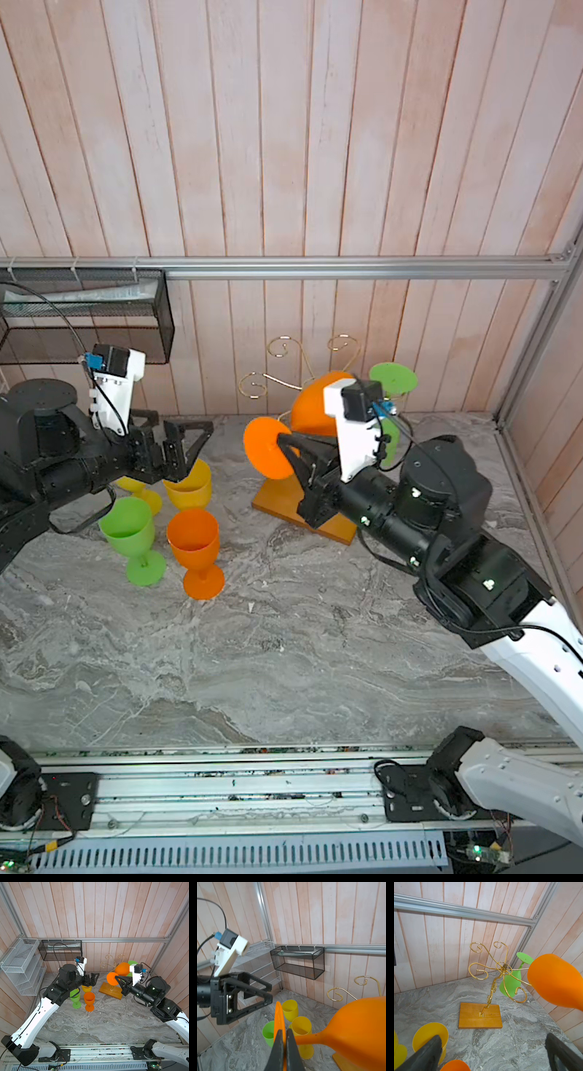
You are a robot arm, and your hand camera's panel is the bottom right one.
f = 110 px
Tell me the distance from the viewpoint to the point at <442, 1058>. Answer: I'd say 38.7 cm.
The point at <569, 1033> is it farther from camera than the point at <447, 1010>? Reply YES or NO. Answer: YES
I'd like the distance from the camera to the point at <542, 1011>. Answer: Estimated at 68.9 cm.
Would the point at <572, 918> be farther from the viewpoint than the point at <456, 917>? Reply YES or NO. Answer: YES
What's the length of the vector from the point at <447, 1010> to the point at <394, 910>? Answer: The distance is about 40.8 cm.
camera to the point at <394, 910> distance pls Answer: 36.0 cm, roughly.
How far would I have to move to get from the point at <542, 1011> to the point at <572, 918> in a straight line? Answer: It's about 54.2 cm.
